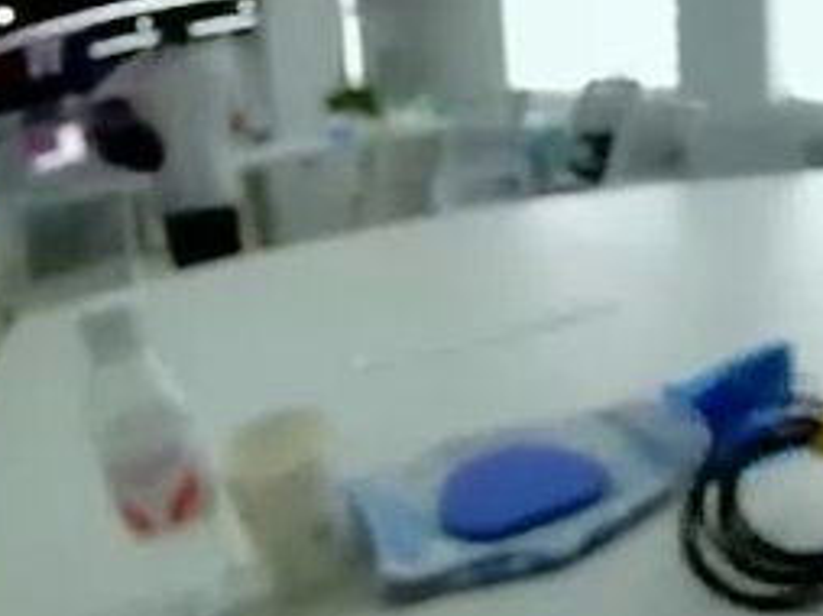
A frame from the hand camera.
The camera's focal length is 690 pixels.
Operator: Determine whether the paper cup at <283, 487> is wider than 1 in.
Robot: Yes
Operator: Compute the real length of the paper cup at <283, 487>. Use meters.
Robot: 0.098 m
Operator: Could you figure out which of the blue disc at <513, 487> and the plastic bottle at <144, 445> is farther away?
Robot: The blue disc
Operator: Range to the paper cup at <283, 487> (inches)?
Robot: 12.9 in
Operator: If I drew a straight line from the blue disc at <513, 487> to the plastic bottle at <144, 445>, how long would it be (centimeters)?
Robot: 21.8 cm
